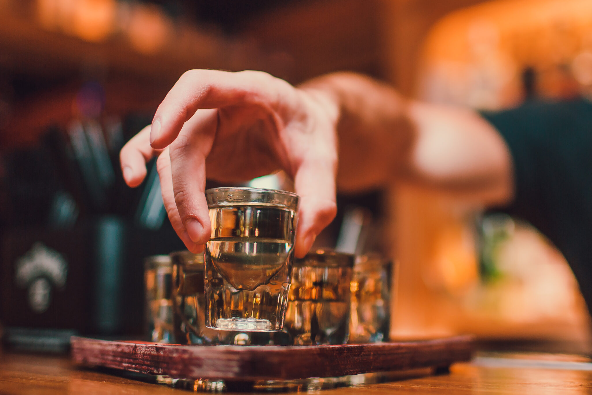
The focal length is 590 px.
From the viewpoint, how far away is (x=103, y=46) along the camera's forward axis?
1.95 meters

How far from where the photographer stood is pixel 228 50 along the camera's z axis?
2.37m

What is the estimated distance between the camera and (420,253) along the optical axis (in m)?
2.08

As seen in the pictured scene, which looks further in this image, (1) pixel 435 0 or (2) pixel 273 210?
(1) pixel 435 0

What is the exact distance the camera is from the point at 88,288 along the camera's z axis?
0.82 meters

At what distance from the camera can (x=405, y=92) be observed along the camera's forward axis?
7.01 ft

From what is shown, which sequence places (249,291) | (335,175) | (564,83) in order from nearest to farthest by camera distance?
(249,291) < (335,175) < (564,83)

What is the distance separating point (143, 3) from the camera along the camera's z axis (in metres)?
2.10

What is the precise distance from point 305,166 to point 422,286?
1.64 m

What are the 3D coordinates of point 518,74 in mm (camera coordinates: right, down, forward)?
(755, -419, 2053)

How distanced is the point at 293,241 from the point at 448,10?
1860 millimetres

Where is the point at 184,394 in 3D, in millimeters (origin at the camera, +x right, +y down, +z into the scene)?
(-71, 126, 375)

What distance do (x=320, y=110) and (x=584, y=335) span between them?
1.63 m

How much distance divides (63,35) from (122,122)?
1197mm

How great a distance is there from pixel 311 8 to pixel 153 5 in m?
0.69

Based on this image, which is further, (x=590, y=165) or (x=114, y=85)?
(x=114, y=85)

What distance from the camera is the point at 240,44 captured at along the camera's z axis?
7.99 feet

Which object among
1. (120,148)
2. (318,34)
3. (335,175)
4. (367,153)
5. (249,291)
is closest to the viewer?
(249,291)

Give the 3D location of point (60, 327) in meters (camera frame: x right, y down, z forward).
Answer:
(-0.34, 0.19, 0.84)

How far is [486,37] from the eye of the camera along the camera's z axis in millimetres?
2167

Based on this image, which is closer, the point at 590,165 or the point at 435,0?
the point at 590,165

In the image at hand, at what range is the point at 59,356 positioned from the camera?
2.25 feet

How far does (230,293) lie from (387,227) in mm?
1895
